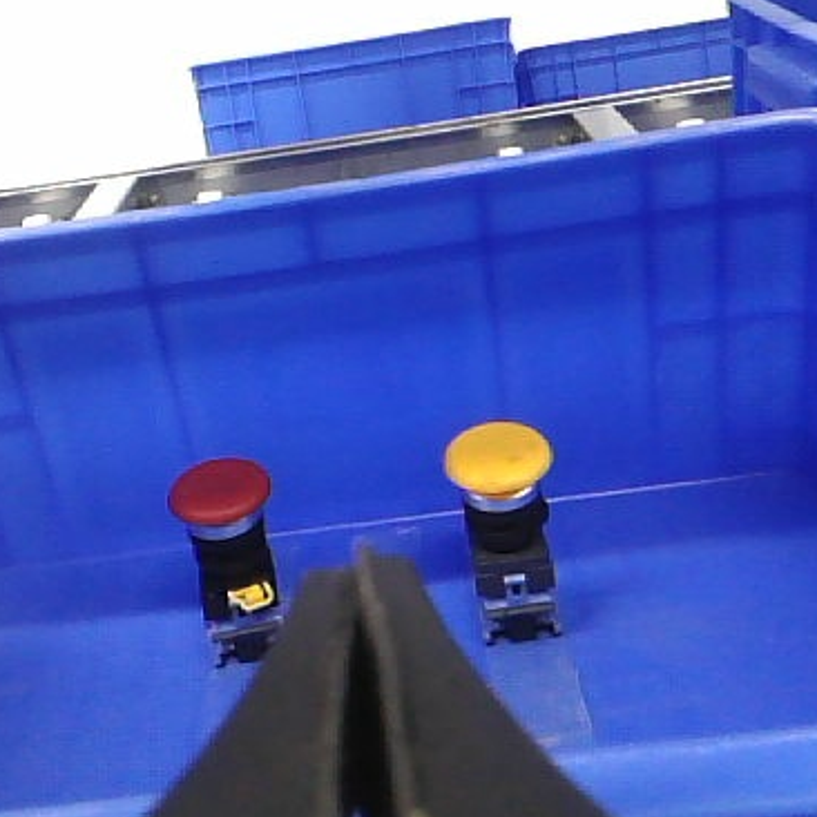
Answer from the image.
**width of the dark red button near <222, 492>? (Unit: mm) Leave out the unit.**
38

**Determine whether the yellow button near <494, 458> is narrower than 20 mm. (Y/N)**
N

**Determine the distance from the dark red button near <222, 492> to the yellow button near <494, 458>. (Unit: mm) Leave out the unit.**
102

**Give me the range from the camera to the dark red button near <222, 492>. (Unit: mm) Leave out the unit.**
412

